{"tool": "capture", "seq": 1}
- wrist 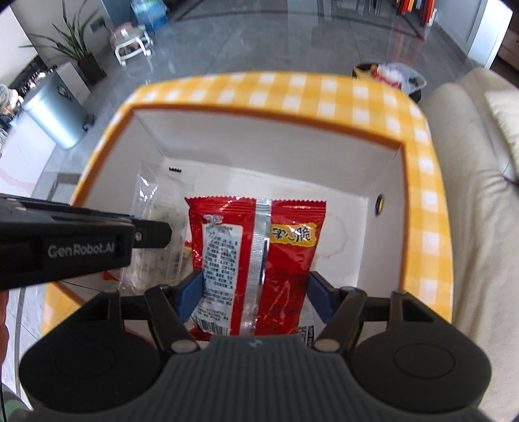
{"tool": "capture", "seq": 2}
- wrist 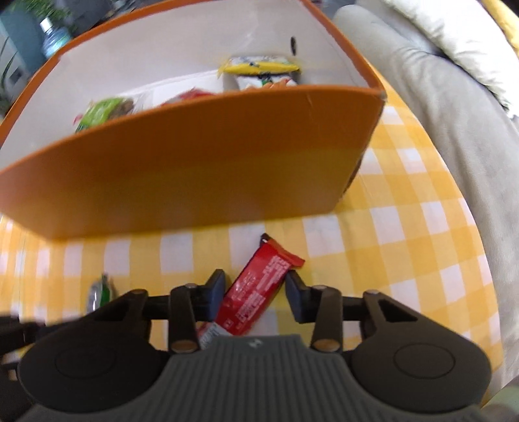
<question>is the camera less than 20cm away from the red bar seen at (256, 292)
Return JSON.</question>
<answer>{"answer": true}</answer>
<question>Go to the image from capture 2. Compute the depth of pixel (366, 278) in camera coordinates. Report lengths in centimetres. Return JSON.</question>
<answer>{"answer_cm": 15.7}</answer>
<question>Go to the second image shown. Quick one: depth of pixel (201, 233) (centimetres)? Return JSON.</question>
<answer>{"answer_cm": 17.8}</answer>
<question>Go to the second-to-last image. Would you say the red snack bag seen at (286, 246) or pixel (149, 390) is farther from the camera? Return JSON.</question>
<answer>{"answer": "red snack bag seen at (286, 246)"}</answer>
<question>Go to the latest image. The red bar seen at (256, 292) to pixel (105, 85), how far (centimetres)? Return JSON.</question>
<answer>{"answer_cm": 31.5}</answer>
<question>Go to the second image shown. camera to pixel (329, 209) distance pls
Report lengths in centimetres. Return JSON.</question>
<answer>{"answer_cm": 16.1}</answer>
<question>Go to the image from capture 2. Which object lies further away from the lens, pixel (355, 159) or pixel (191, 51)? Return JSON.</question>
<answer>{"answer": "pixel (191, 51)"}</answer>
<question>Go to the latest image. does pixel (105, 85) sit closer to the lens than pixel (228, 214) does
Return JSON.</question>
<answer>{"answer": false}</answer>
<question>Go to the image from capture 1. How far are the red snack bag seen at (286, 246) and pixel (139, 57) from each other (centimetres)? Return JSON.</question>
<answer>{"answer_cm": 182.3}</answer>
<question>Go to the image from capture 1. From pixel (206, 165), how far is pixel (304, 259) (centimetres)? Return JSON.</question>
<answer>{"answer_cm": 23.0}</answer>
